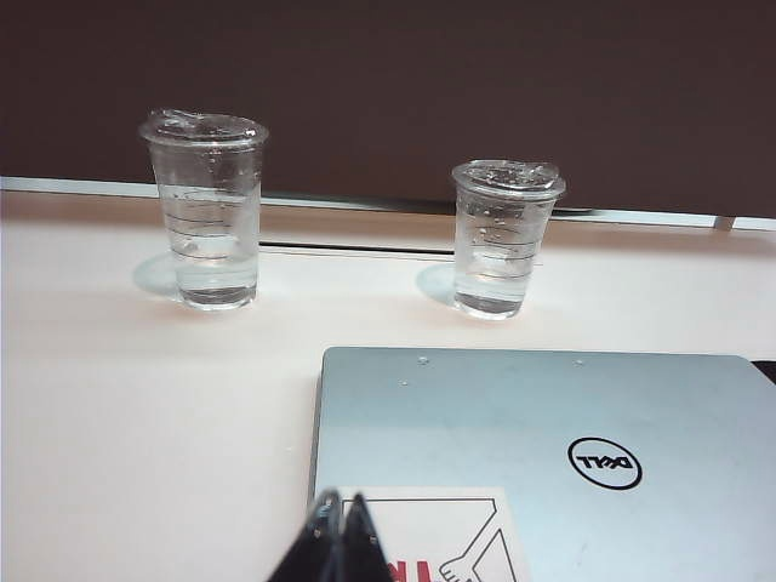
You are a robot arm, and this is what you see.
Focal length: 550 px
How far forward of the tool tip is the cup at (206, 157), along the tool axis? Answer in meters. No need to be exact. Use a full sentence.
Only counting the approach direction, the cup at (206, 157) is forward of the fingertip plane by 0.33 m.
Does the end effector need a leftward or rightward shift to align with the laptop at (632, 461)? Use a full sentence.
The laptop at (632, 461) is positioned to the gripper's right.
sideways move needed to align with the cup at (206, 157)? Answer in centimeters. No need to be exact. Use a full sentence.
The left/right displacement of the cup at (206, 157) relative to the tool tip is 13 cm left.
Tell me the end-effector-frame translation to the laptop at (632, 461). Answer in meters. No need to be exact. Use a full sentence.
The TCP reaches the laptop at (632, 461) after a tool-frame translation of 0.14 m right, 0.16 m down and 0.17 m forward.
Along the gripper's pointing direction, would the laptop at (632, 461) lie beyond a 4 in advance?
Yes
